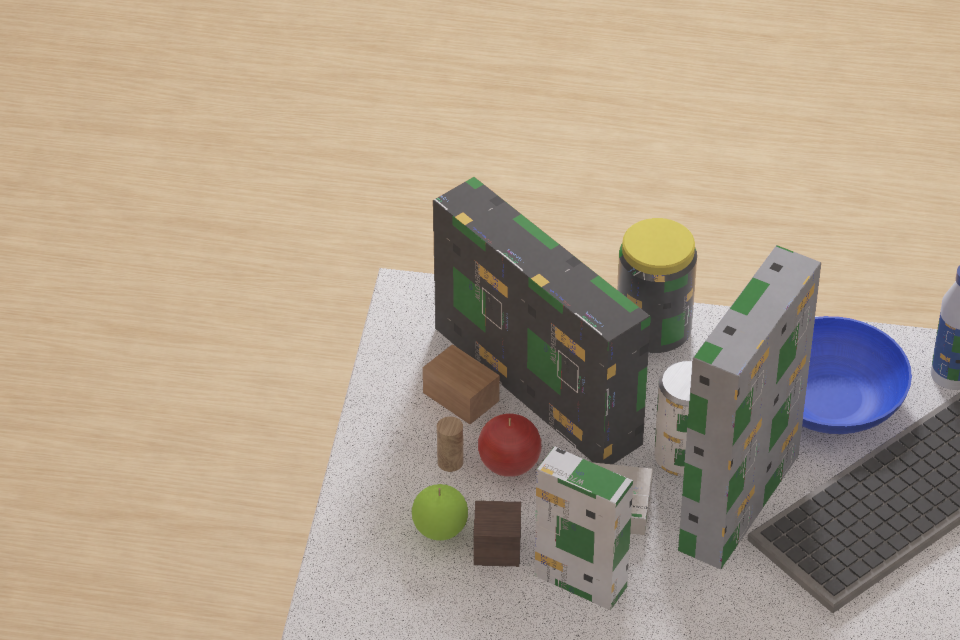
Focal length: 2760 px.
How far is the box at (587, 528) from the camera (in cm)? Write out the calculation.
True size: about 10.1 cm
Edges: (535, 525), (629, 531)
Apparent size = sqrt((629 - 535)^2 + (531 - 525)^2) = 94 px
Distance = focal length * true size / apparent size = 2760 * 10.1 / 94 = 296.6 cm
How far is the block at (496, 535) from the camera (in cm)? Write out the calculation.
True size: about 6.8 cm
Edges: (496, 565), (498, 501)
Apparent size = sqrt((498 - 496)^2 + (565 - 501)^2) = 64 px
Distance = focal length * true size / apparent size = 2760 * 6.8 / 64 = 293.2 cm
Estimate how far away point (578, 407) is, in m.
3.001
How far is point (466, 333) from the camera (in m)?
3.125
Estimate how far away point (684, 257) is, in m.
3.063
